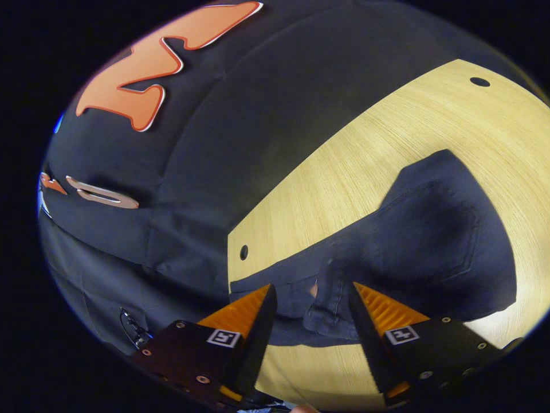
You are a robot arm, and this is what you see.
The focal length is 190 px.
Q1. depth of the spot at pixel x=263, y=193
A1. Close to 54.6 centimetres.

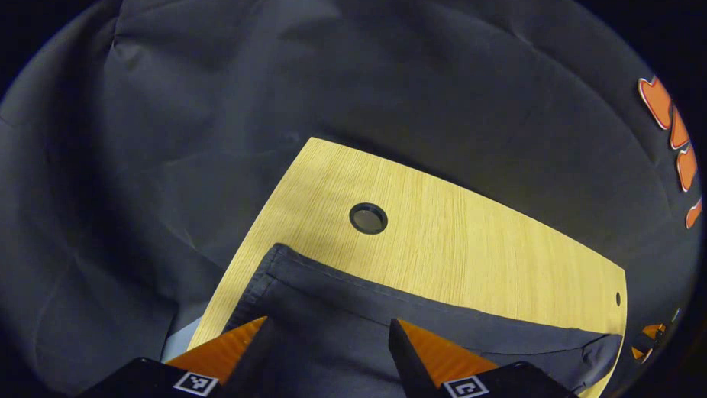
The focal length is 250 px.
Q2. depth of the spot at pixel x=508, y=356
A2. Close to 24.9 centimetres.

